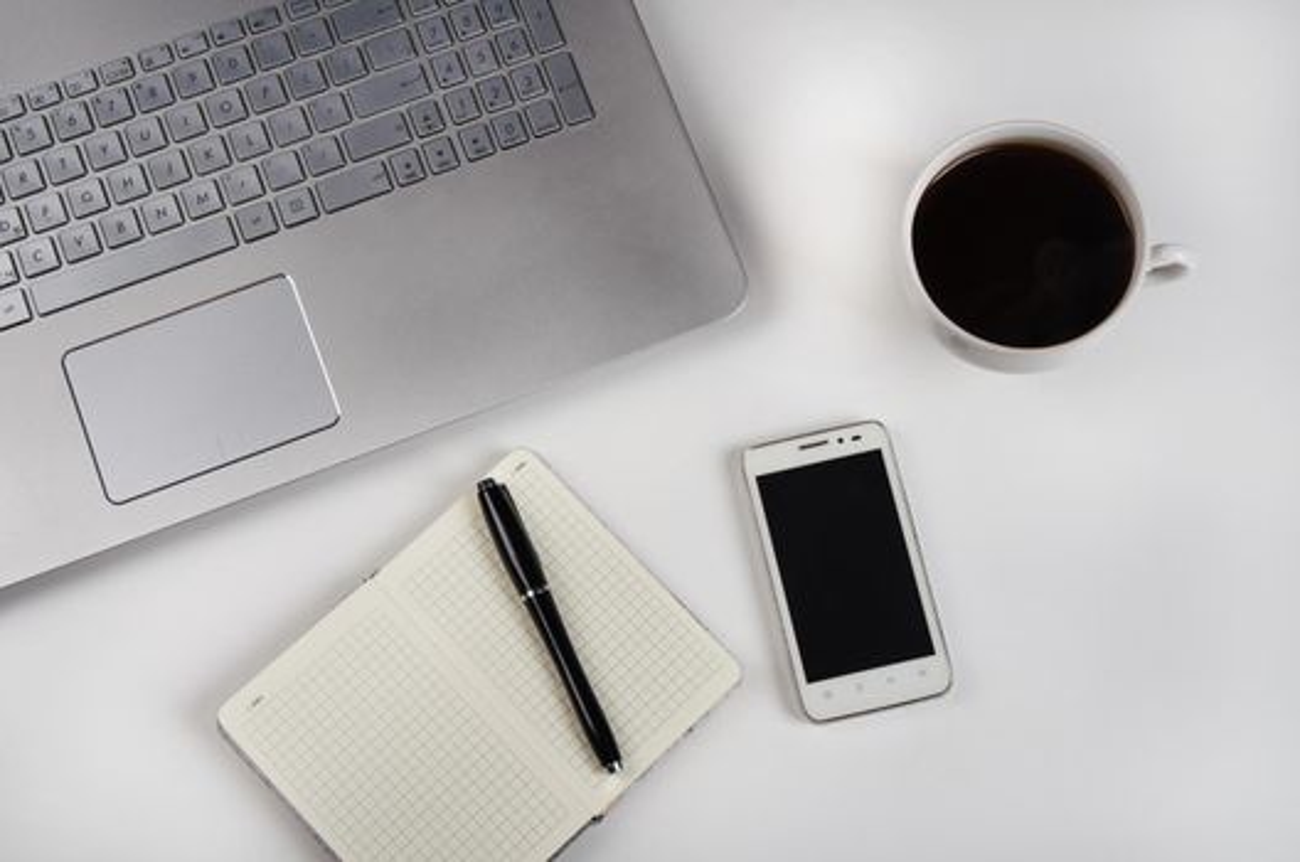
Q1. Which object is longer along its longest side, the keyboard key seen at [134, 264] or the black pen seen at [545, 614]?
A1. black pen

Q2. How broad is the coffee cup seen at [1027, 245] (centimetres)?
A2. 10.5

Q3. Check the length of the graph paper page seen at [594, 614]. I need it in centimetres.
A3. 14.3

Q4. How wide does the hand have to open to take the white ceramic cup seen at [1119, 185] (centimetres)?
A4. 10.0

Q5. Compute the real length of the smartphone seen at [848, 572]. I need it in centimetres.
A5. 12.5

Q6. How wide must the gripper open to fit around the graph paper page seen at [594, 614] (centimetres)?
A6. 8.8

